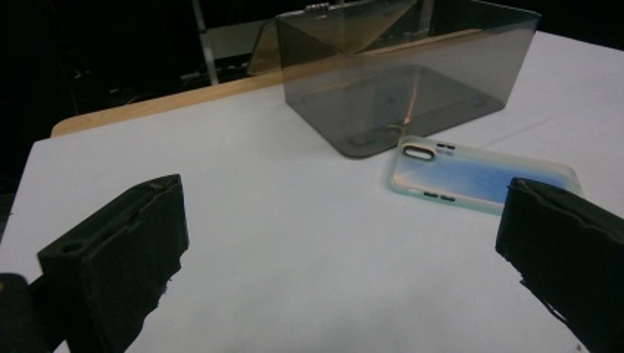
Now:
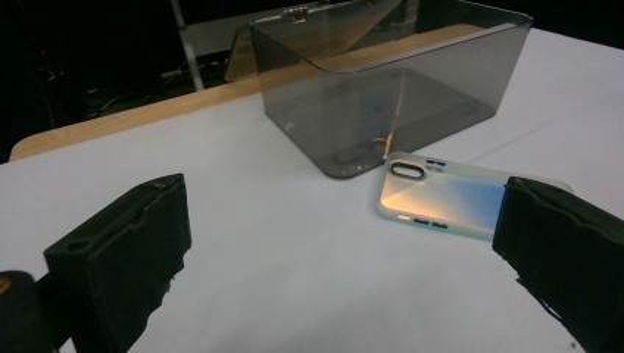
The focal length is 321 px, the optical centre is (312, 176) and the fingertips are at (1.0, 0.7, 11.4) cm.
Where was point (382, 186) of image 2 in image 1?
[394, 165]
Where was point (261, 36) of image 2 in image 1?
[286, 27]
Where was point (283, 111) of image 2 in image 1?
[303, 100]
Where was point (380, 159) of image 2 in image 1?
[393, 142]
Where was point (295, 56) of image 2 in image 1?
[317, 46]
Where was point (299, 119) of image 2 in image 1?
[318, 107]
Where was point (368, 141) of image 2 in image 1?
[383, 127]
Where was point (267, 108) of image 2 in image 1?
[287, 97]
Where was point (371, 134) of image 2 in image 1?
[385, 121]
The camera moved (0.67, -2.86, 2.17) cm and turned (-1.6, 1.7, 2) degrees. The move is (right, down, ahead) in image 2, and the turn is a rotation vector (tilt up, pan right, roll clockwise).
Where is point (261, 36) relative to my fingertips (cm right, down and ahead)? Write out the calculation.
In image 1: (286, 27)
Lens distortion: small
With the camera's turn undone = (286, 27) rotated by (1.6, -1.7, -2) degrees = (271, 17)
Shift in y = 17 − 36 = -19 px
Pixels from centre = 17 − 176 = -159 px
Depth = (focal length × move down − pixels from centre × move ahead) / shift = (321 × (-2.86) − (-159) × 2.17) / (-19) = (-918.06 − (-345.03)) / (-19) = -573.03 / (-19) = 30.2 cm
Right of the camera ≈ -4.8 cm
Down from the camera ≈ -13.4 cm
Offset = (right, down, depth) − fingertips = (-4.8, -13.4, 30.2) − (1.0, 0.7, 11.4) = (-5.8, -14.1, 18.8) cm
Is that point where the fingertips would close? no
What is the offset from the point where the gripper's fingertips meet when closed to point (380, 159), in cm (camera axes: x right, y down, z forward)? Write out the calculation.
In image 1: (393, 142)
Lens distortion: small
With the camera's turn undone = (393, 142) rotated by (1.6, -1.7, -2) degrees = (382, 131)
Shift in y = 131 − 159 = -28 px
Pixels from centre = 131 − 176 = -45 px
Depth = (focal length × move down − pixels from centre × move ahead) / shift = (321 × (-2.86) − (-45) × 2.17) / (-28) = (-918.06 − (-97.65)) / (-28) = -820.41 / (-28) = 29.3 cm
Right of the camera = (x − centre x) × depth / focal length = (380 − 312) × 29.3 / 321 = 6.2 cm
Down from the camera = (y − centre y) × depth / focal length = (159 − 176) × 29.3 / 321 = -1.6 cm
Offset = (right, down, depth) − fingertips = (6.2, -1.6, 29.3) − (1.0, 0.7, 11.4) = (5.2, -2.3, 17.9) cm
Is that point where the fingertips would close? no
